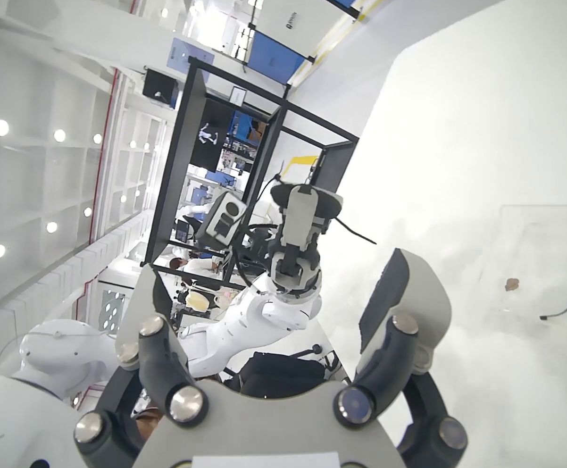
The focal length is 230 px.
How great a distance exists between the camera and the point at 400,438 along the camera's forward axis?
260 millimetres

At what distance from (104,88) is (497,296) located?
5455 millimetres

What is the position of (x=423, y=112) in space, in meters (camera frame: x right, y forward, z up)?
(0.244, 0.384, 0.209)

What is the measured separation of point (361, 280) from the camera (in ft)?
1.34

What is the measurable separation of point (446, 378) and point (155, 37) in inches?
179.76

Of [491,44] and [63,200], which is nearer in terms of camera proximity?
[491,44]

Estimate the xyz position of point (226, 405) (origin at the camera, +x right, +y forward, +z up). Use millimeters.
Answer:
(-15, 59, -46)

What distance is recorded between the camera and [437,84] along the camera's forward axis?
0.37 meters

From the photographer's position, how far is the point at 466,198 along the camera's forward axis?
0.28m

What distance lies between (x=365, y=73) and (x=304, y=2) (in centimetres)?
141.7

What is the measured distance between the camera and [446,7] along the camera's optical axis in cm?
120.9

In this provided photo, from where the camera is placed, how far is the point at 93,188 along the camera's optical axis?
4.21m

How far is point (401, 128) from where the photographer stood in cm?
42.9

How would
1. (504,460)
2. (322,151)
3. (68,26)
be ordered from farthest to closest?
(68,26) → (322,151) → (504,460)

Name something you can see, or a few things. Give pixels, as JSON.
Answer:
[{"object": "black zip tie", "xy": [357, 234]}]

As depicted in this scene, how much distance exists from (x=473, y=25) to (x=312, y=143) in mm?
968

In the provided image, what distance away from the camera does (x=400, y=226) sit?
0.36m

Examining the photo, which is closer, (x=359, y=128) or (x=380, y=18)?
(x=359, y=128)
